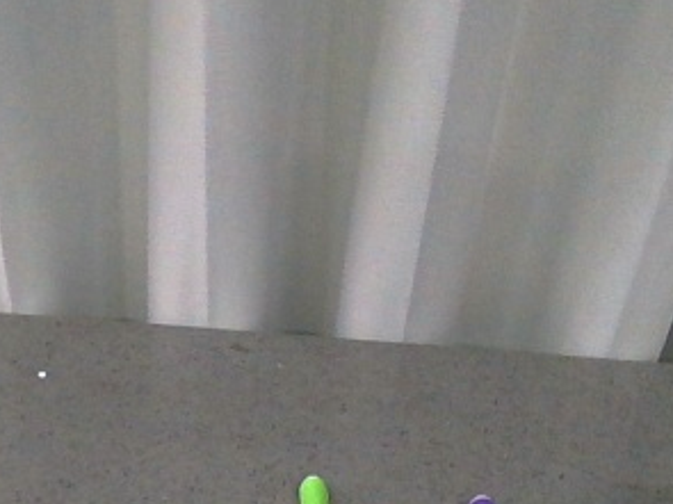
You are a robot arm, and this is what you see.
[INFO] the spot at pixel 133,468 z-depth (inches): 20.5
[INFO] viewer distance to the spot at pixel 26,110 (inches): 24.1
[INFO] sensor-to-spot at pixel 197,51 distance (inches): 22.9
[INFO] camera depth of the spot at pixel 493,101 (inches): 25.1
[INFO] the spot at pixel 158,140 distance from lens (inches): 24.5
